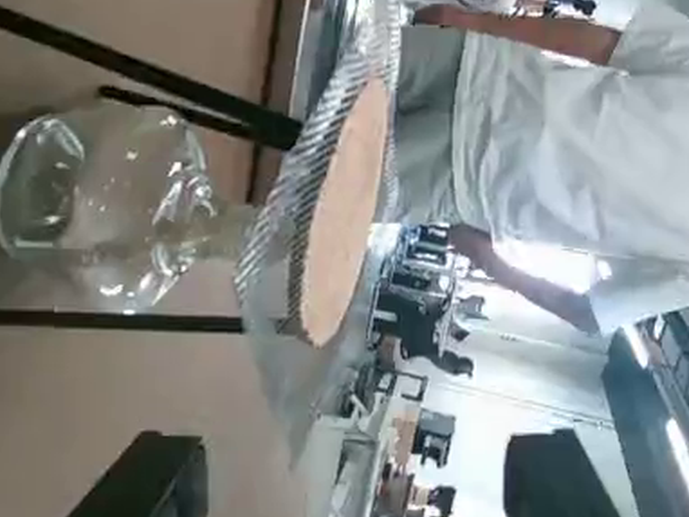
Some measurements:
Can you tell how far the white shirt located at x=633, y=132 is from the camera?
Somewhere near 111.9 centimetres.
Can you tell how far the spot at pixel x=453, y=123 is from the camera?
Somewhere near 120.3 centimetres.
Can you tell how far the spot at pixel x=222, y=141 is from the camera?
Somewhere near 43.5 centimetres.
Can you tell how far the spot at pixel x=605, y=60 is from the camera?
Somewhere near 120.4 centimetres.
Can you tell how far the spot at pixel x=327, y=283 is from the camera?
Somewhere near 20.2 centimetres.
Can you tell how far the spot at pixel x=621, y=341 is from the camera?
Somewhere near 664.8 centimetres.
